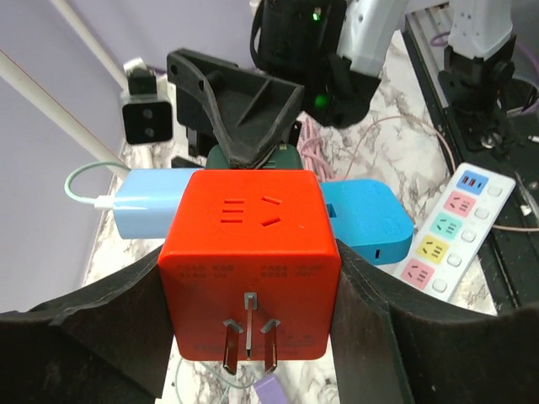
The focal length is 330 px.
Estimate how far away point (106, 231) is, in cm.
71.4
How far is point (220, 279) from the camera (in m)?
0.11
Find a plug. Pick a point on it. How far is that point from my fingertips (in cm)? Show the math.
Where the fingertips would meet: at (257, 247), depth ≈ 14.9 cm
Plug: at (249, 261), depth ≈ 10.3 cm
Ahead = object depth - fingertip depth = 10.3 - 14.9 = -4.6 cm
Right of the fingertips ≈ 0.0 cm
Down from the fingertips ≈ -0.2 cm
Total distance = √(ahead² + right² + down²) = √((-4.6)² + 0.0² + (-0.2)²) = 4.6 cm
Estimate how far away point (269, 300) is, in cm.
11.1
